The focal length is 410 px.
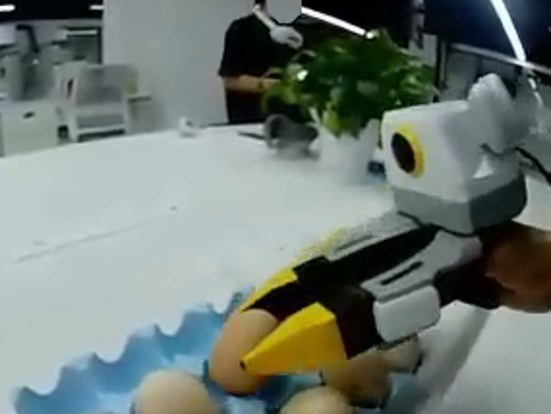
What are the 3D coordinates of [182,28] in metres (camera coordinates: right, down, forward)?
(-0.654, -1.460, 3.036)

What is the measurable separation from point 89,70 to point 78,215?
93.49 inches

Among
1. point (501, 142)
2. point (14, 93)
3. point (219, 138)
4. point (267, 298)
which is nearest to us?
point (501, 142)

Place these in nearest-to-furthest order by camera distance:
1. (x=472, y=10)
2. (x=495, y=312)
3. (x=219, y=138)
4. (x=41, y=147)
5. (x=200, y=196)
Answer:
(x=495, y=312) → (x=200, y=196) → (x=219, y=138) → (x=41, y=147) → (x=472, y=10)

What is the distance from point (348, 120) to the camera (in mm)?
853

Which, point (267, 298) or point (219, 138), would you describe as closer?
point (267, 298)

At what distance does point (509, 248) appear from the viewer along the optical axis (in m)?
0.204

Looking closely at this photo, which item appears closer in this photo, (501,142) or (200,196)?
(501,142)

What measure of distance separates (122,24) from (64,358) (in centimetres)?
381.1

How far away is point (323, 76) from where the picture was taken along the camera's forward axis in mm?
872

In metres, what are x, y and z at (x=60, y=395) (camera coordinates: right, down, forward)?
(-0.120, 0.106, 0.192)

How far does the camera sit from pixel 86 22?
5914 mm

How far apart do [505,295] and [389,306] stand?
4.08 inches

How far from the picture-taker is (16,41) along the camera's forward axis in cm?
552.3

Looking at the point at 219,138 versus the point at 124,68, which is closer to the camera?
the point at 219,138

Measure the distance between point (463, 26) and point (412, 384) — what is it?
6194 mm

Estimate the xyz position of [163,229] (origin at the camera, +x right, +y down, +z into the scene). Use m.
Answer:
(-0.140, 0.027, 0.501)

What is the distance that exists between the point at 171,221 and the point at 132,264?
0.133 metres

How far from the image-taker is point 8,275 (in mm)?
350

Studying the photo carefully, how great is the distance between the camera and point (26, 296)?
0.319 metres

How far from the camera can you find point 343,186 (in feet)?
2.648

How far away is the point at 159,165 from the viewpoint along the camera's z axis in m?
0.825

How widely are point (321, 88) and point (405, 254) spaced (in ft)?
2.268
